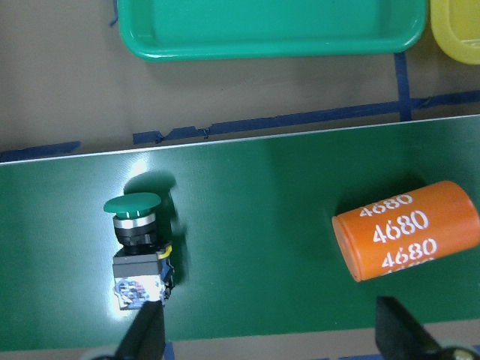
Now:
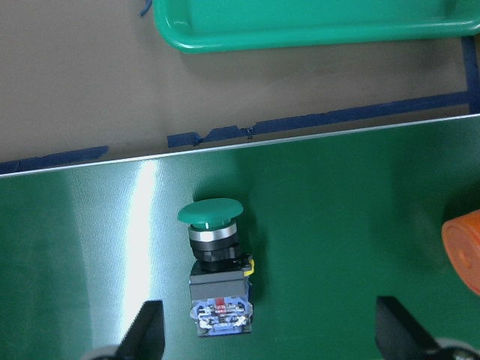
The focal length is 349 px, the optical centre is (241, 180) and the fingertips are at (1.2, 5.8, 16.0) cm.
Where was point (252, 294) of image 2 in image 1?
[173, 274]
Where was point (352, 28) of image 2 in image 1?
[293, 44]
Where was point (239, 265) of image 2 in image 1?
[155, 249]
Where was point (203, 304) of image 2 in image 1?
[124, 282]
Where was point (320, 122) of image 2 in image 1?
[268, 125]
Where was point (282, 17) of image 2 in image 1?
[235, 32]
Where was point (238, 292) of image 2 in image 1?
[152, 272]
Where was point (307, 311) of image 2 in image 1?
[221, 290]
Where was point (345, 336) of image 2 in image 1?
[252, 313]
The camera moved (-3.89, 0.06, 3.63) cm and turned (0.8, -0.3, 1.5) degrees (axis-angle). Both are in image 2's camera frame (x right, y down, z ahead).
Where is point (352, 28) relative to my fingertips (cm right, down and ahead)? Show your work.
Same point in image 1: (293, 44)
Lens distortion: small
Corrected for the turn = (293, 44) rotated by (-0.8, 0.3, -1.5) degrees = (291, 48)
Shift in x = 291 − 352 = -61 px
Pixels from centre = 291 − 241 = 50 px
Depth = (focal length × move right − pixels from centre × move ahead) ÷ shift = (349 × (-3.89) − 50 × 3.63) ÷ (-61) = (-1357.61 − 181.5) ÷ (-61) = -1539.11 ÷ (-61) = 25.2 cm
Right of the camera = (x − centre x) × depth ÷ focal length = (352 − 241) × 25.2 ÷ 349 = 8.0 cm
Down from the camera = (y − centre y) × depth ÷ focal length = (28 − 180) × 25.2 ÷ 349 = -11.0 cm
Offset = (right, down, depth) − fingertips = (8.0, -11.0, 25.2) − (1.2, 5.8, 16.0) = (6.8, -16.8, 9.2) cm
Would the fingertips close on that exact spot? no
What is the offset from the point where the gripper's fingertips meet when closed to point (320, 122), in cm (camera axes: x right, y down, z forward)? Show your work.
Same point in image 1: (268, 125)
Lens distortion: small
Corrected for the turn = (268, 125) rotated by (-0.8, 0.3, -1.5) degrees = (268, 129)
Shift in x = 268 − 320 = -52 px
Pixels from centre = 268 − 241 = 27 px
Depth = (focal length × move right − pixels from centre × move ahead) ÷ shift = (349 × (-3.89) − 27 × 3.63) ÷ (-52) = (-1357.61 − 98.01) ÷ (-52) = -1455.62 ÷ (-52) = 28.0 cm
Right of the camera = (x − centre x) × depth ÷ focal length = (320 − 241) × 28.0 ÷ 349 = 6.3 cm
Down from the camera = (y − centre y) × depth ÷ focal length = (122 − 180) × 28.0 ÷ 349 = -4.7 cm
Offset = (right, down, depth) − fingertips = (6.3, -4.7, 28.0) − (1.2, 5.8, 16.0) = (5.1, -10.5, 12.0) cm
Would the fingertips close on that exact spot? no
